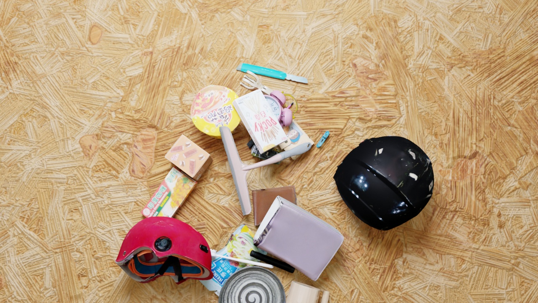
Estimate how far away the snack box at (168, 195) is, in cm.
105.0
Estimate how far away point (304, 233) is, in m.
0.967
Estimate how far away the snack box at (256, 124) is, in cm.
101.4
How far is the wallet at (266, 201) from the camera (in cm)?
107.3
